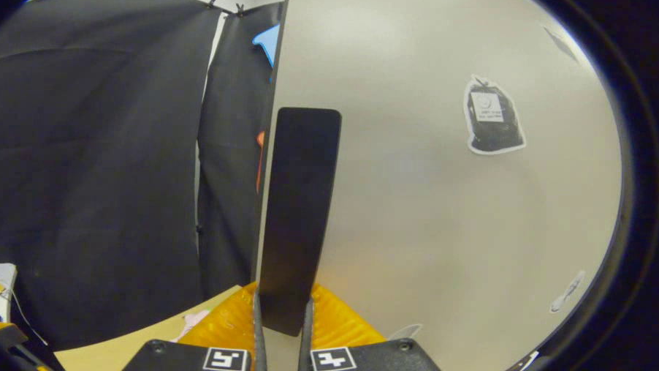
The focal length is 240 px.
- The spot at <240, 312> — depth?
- The spot at <240, 312> sits about 3.7in away.
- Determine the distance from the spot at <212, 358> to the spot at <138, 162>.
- They're about 24.1in apart.
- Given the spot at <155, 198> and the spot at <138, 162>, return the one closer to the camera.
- The spot at <138, 162> is closer.
